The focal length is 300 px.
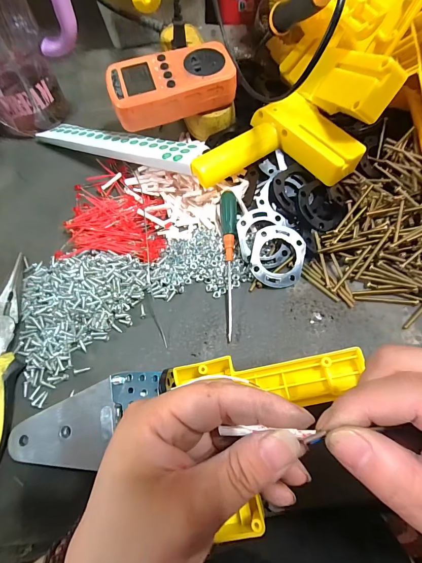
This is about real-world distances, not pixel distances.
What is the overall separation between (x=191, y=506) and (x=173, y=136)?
0.38 metres

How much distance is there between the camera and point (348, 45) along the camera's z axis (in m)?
0.29

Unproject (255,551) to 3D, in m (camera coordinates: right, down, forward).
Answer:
(0.028, 0.171, 0.188)

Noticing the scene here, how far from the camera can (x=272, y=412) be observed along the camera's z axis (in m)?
0.13

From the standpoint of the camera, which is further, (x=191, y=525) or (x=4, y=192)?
(x=4, y=192)

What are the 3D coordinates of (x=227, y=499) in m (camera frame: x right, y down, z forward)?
(0.007, 0.091, 0.124)

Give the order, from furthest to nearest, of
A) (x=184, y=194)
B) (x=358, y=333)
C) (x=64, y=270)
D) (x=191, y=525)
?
1. (x=184, y=194)
2. (x=64, y=270)
3. (x=358, y=333)
4. (x=191, y=525)

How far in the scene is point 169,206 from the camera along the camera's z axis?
317 millimetres

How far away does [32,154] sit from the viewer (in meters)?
0.37

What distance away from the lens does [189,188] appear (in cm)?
31.8

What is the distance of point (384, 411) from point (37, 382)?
26.7cm

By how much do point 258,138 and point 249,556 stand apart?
0.33m

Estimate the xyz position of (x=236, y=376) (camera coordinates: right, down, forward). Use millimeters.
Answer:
(20, 74, 232)

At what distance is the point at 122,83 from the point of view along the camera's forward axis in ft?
0.98

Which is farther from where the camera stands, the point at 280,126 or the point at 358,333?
the point at 280,126

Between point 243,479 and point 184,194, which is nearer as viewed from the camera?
point 243,479

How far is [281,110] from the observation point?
0.981 feet

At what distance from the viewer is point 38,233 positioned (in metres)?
0.32

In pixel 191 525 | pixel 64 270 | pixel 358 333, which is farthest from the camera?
pixel 64 270

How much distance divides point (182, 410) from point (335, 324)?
181 millimetres

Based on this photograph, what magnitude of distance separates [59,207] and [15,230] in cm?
5.2

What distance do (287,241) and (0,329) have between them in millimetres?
269

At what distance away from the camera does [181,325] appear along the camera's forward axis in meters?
0.28
